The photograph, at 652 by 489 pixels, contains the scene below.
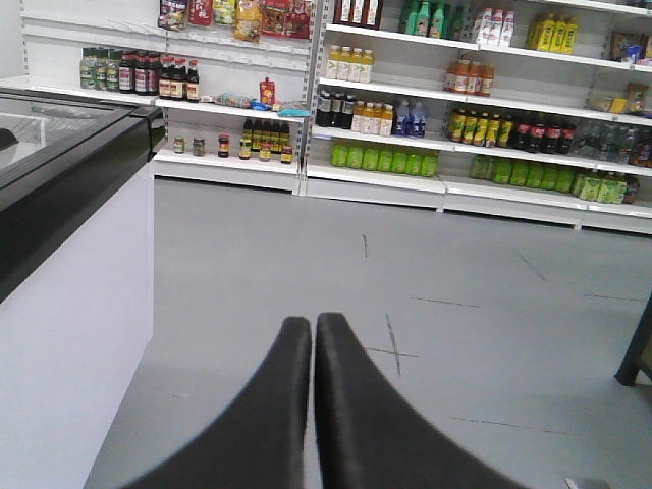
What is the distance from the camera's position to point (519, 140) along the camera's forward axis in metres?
3.23

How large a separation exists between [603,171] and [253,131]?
7.512 feet

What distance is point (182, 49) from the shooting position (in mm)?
3230

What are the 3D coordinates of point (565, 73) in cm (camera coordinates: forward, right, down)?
(328.8, 164.1, -97.6)

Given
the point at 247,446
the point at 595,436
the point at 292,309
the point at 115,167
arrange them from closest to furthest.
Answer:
the point at 247,446 < the point at 115,167 < the point at 595,436 < the point at 292,309

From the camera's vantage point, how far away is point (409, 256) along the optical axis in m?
2.51

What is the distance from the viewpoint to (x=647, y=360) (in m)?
1.65

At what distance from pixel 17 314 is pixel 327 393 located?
1.654ft

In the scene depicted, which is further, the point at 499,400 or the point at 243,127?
the point at 243,127

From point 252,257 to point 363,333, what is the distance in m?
0.69

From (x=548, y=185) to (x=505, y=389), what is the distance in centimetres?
215.5

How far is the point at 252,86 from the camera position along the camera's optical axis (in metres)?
3.33

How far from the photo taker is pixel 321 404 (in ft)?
0.34

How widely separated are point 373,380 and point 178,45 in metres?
3.44

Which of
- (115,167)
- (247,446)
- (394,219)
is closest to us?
(247,446)

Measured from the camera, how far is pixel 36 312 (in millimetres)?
543

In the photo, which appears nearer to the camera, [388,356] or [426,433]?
[426,433]

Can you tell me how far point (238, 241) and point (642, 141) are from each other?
104.39 inches

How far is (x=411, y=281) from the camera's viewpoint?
7.375 ft

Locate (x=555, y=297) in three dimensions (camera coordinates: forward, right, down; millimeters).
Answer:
(2286, 1095, 332)

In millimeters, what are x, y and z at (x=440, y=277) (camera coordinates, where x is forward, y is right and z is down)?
(2330, 590, 247)

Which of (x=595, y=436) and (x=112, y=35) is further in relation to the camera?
(x=112, y=35)

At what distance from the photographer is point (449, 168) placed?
3.51 meters
